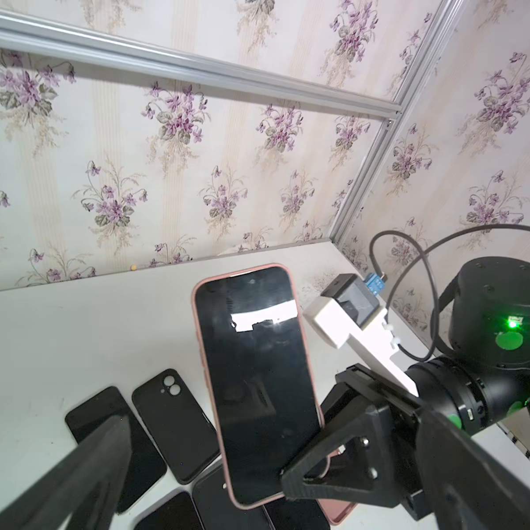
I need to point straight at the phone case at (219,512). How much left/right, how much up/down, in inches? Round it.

left 3 inches, down 14 inches

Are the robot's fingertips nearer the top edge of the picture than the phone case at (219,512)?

yes

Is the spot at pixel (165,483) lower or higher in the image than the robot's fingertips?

lower

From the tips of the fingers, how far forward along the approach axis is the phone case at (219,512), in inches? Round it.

about 6 inches

